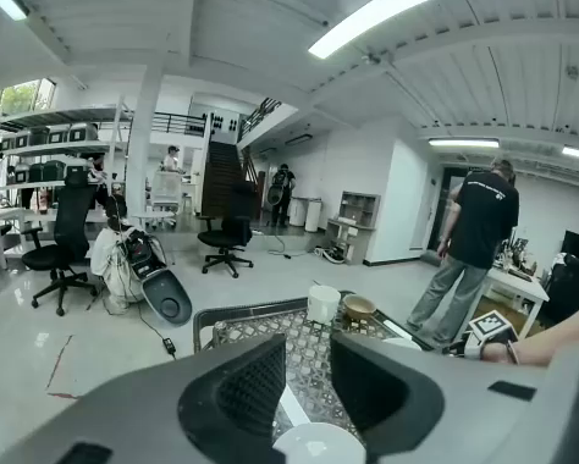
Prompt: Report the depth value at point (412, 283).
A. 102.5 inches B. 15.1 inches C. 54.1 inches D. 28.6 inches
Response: A

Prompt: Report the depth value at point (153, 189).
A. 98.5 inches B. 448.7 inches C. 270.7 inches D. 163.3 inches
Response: A

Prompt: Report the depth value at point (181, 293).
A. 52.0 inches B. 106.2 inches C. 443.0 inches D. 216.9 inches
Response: A

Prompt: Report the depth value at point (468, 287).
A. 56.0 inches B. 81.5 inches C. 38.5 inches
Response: C

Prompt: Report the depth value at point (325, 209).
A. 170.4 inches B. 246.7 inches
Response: A

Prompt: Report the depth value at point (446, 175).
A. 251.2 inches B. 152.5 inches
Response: B

